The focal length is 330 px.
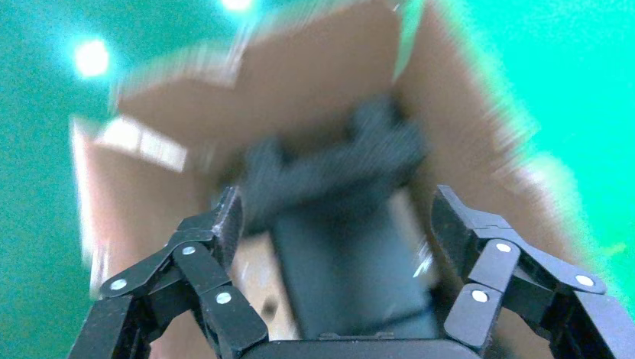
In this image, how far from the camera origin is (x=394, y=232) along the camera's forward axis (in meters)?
0.34

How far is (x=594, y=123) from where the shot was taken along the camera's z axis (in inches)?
12.77

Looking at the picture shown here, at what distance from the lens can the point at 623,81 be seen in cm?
32.0

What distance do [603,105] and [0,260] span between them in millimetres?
713

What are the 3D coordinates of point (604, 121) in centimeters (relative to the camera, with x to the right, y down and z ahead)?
(27.9, -5.7, 32.3)

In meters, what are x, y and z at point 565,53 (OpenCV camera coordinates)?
(0.244, -0.124, 0.328)

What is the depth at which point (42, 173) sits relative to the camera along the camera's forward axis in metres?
0.41

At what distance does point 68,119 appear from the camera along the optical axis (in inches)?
16.24

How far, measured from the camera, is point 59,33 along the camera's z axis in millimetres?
415

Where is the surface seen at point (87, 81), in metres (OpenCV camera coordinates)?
(-0.286, -0.122, 0.409)

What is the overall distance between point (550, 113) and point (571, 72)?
0.04m

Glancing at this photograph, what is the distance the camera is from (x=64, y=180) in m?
0.41

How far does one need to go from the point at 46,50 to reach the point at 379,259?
18.94 inches

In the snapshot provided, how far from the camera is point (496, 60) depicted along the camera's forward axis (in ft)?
1.11

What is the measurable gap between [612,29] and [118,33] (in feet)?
1.75

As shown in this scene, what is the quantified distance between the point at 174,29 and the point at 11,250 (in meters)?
0.35

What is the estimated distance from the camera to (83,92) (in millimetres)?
409

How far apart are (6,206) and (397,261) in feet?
1.61
